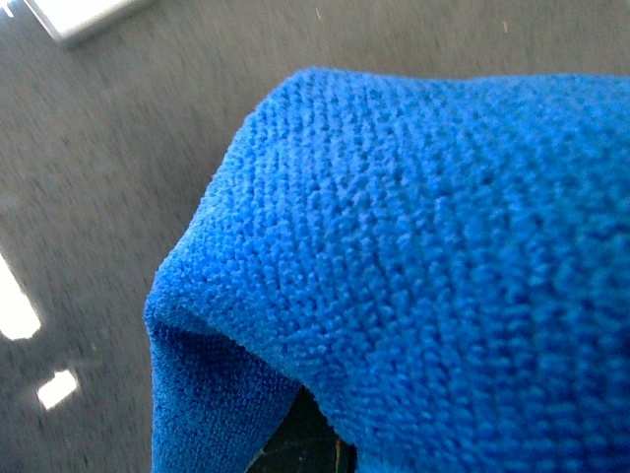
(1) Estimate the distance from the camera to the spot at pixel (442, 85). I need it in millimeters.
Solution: ~64 millimeters
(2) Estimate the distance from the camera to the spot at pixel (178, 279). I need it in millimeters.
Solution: ~67 millimeters
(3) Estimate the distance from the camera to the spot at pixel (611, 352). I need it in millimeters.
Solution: ~46 millimeters
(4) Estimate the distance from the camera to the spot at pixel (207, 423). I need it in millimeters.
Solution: ~89 millimeters
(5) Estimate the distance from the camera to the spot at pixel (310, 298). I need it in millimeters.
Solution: ~58 millimeters
